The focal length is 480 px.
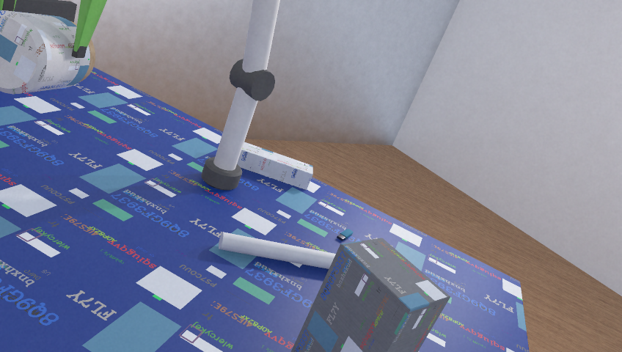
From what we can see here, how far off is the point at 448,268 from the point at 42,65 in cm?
73.5

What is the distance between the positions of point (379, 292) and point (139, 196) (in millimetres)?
440

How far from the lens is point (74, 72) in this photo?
1.811 feet

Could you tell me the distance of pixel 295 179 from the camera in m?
0.982

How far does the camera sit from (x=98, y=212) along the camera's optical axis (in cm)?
67.4

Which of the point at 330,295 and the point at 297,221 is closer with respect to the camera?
the point at 330,295

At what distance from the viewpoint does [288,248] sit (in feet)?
2.366

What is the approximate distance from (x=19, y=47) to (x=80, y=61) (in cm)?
7.4

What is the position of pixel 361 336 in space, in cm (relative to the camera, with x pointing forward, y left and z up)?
(48.1, -5.1, -16.0)

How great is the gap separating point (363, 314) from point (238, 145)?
446mm

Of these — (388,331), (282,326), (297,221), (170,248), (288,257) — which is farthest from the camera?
(297,221)

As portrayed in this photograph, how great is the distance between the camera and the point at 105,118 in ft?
3.119

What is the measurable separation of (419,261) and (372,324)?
1.457ft

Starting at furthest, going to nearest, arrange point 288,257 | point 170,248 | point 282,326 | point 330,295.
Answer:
1. point 288,257
2. point 170,248
3. point 282,326
4. point 330,295

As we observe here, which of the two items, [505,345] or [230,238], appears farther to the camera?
[505,345]

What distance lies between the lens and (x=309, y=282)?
0.705 m

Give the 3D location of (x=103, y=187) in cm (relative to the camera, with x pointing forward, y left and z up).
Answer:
(73.3, 31.5, -1.7)

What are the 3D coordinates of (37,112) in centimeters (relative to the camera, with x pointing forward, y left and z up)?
(87.1, 49.2, 11.4)

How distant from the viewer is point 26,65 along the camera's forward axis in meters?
0.491

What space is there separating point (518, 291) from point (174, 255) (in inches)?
25.85

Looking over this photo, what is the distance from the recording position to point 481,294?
86.4 centimetres

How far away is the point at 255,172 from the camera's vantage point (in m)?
0.977

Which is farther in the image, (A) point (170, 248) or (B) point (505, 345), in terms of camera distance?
(B) point (505, 345)
